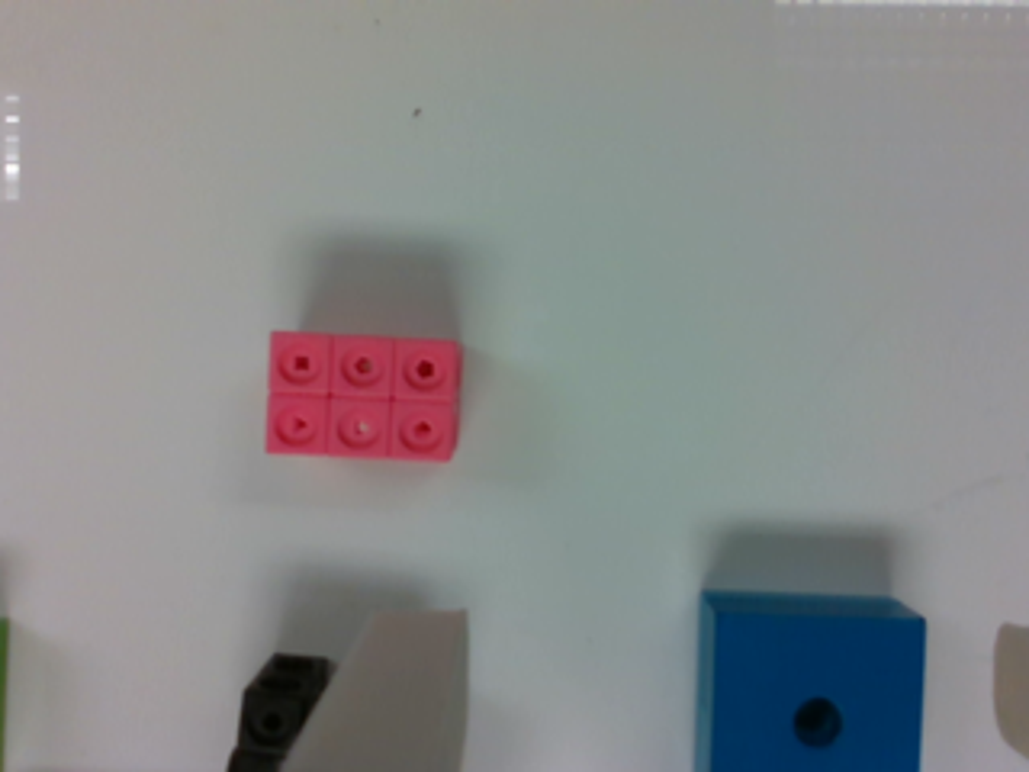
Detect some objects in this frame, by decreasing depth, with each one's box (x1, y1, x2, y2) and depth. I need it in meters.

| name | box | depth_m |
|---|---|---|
| pink toy brick | [392, 338, 463, 402] | 0.315 |
| pink toy brick | [389, 402, 457, 463] | 0.315 |
| pink toy brick | [331, 335, 396, 399] | 0.314 |
| pink toy brick | [267, 392, 328, 457] | 0.314 |
| pink toy brick | [270, 331, 331, 396] | 0.313 |
| blue cube block | [698, 592, 926, 772] | 0.313 |
| pink toy brick | [328, 399, 392, 457] | 0.313 |

